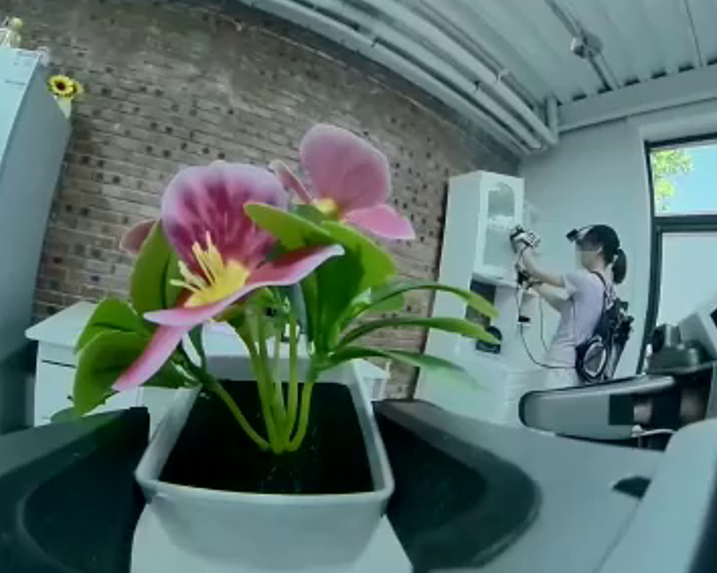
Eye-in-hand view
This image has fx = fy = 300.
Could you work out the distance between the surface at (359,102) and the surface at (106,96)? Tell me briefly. That's roughly 146.0 centimetres.
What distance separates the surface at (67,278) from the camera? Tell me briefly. Looks like 92.8 centimetres.
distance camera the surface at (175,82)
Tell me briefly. It's roughly 110.9 centimetres from the lens.
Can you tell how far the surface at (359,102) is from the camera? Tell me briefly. The depth is 175.6 centimetres.
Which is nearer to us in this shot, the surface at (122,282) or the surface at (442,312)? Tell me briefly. The surface at (122,282) is nearer the lens.
